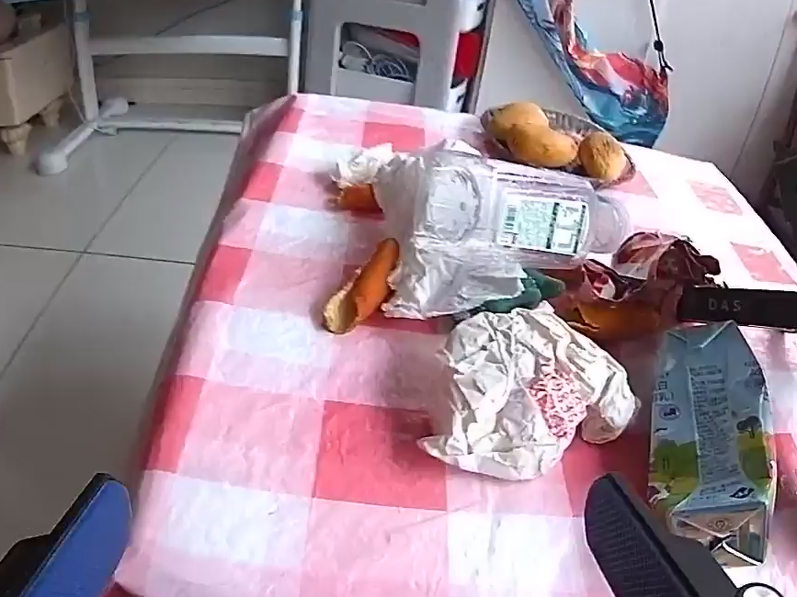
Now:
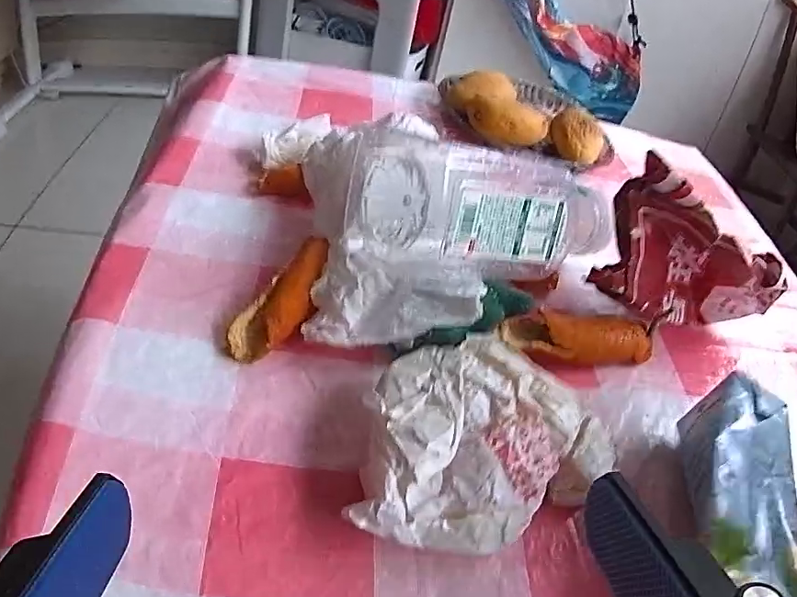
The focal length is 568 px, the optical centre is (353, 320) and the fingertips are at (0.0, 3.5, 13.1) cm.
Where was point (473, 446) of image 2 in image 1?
[520, 396]
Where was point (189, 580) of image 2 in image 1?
[303, 487]
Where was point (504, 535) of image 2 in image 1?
[540, 465]
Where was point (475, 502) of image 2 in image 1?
[519, 439]
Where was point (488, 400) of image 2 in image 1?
[533, 359]
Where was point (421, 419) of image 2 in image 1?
[481, 372]
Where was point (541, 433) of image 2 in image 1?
[573, 387]
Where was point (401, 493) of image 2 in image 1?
[464, 430]
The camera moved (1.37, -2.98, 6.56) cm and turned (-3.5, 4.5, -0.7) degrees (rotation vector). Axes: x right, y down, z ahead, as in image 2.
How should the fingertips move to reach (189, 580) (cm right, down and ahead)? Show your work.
Same point in image 1: (303, 487)
Lens distortion: too large to triangulate
Depth by eye ≈ 16.6 cm
Right of the camera ≈ -5.3 cm
Down from the camera ≈ 8.5 cm
From the fingertips = (right, down, depth) − fingertips = (-5.3, 8.5, 16.6) − (0.0, 3.5, 13.1) = (-5.3, 5.0, 3.5) cm
Would the fingertips close on that exact spot? no
